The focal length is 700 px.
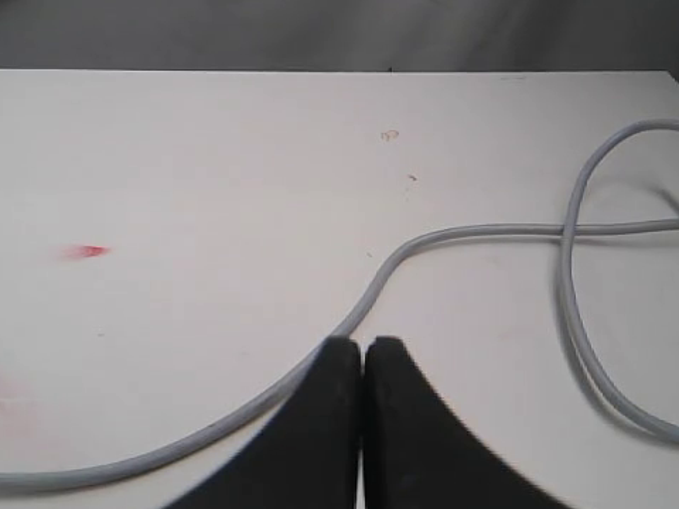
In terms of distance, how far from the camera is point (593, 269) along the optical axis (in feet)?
1.39

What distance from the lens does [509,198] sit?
488mm

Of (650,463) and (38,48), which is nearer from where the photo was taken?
(650,463)

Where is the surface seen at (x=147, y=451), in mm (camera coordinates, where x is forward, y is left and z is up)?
(320, 86, -88)

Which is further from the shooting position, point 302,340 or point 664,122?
point 664,122

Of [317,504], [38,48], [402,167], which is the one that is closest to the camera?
[317,504]

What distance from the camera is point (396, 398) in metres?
0.09

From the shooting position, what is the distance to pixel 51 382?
0.35m

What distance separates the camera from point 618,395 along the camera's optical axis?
1.119 feet

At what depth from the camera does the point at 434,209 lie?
476mm

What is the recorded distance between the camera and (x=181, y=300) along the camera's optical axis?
15.78 inches

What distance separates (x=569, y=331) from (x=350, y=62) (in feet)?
2.11

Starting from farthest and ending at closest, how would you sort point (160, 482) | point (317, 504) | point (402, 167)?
1. point (402, 167)
2. point (160, 482)
3. point (317, 504)

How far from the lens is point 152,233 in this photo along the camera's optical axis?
0.45 m

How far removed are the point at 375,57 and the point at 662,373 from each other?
67.0 centimetres

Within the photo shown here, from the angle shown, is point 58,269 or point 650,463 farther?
point 58,269

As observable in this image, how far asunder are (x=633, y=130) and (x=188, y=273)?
366mm

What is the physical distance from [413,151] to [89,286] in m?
0.26

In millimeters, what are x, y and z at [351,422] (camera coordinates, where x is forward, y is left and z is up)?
(90, -2, -21)

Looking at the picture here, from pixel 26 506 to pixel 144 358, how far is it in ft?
0.29

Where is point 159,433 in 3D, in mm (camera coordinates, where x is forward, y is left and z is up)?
(327, 83, -82)

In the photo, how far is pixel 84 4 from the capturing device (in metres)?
0.90

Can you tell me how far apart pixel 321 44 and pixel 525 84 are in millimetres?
358
